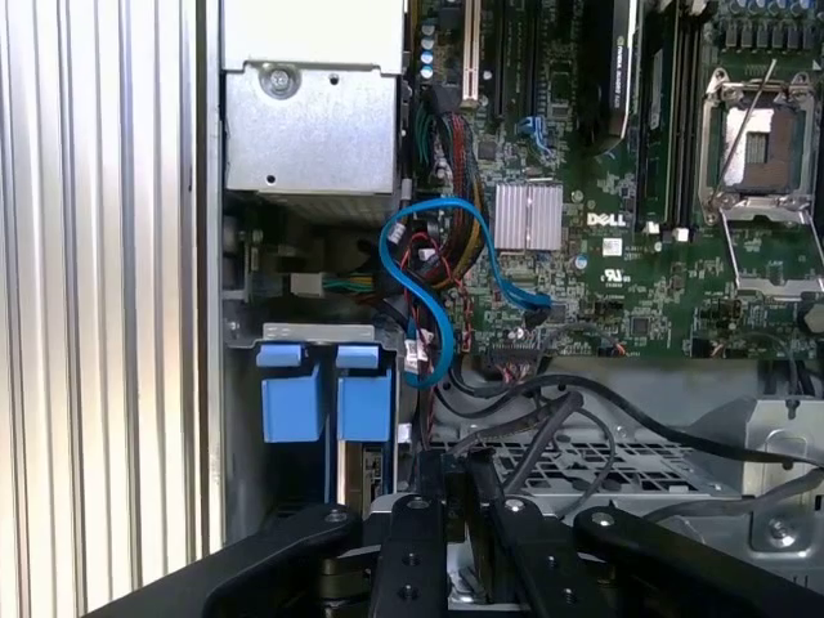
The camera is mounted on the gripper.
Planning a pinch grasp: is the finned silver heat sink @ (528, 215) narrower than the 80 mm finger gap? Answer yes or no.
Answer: Yes
